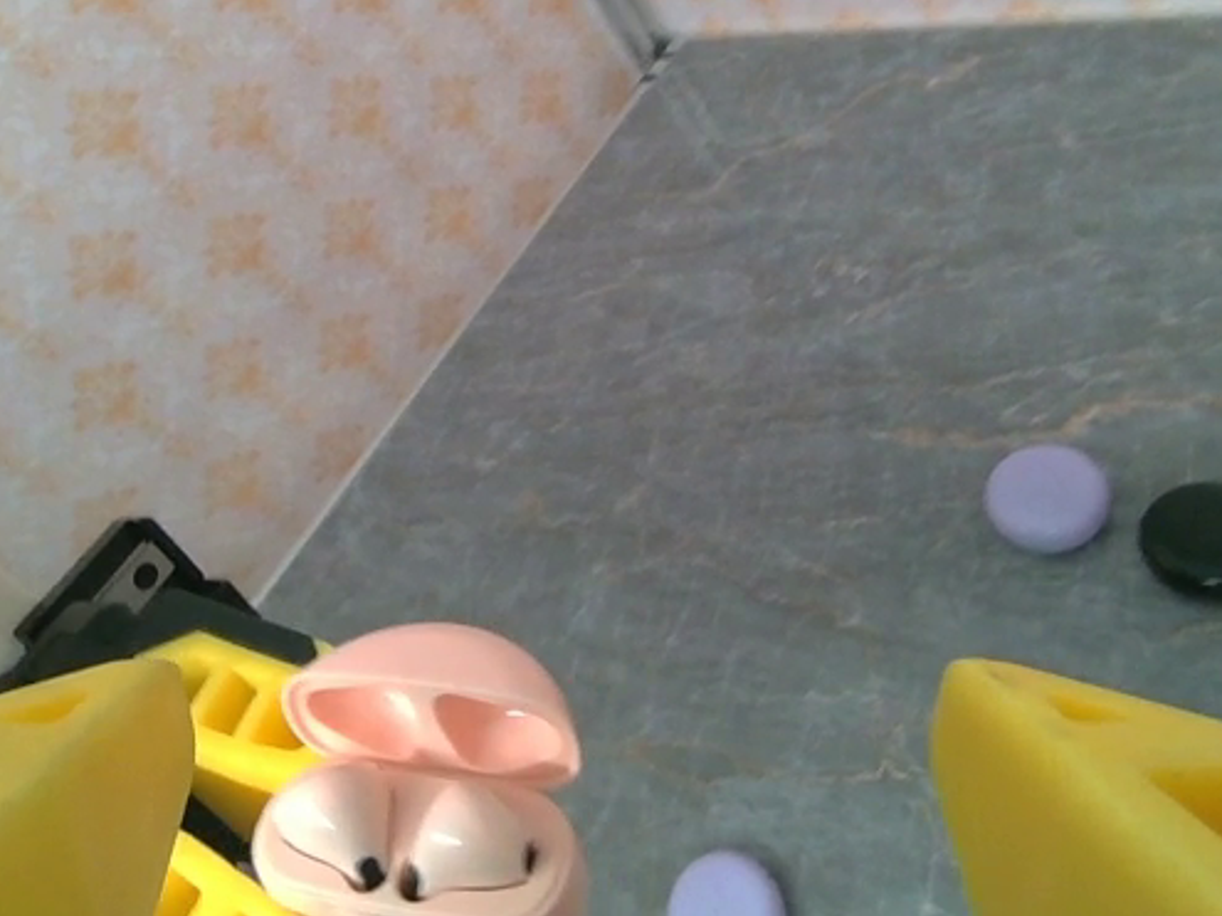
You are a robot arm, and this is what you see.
- Depth to the pink earbud at (475, 848), please. In millimeters, please. Roughly is fine.
= 129
- Do you know how wide the pink earbud at (475, 848) is in millimeters? Roughly is fine.
= 15
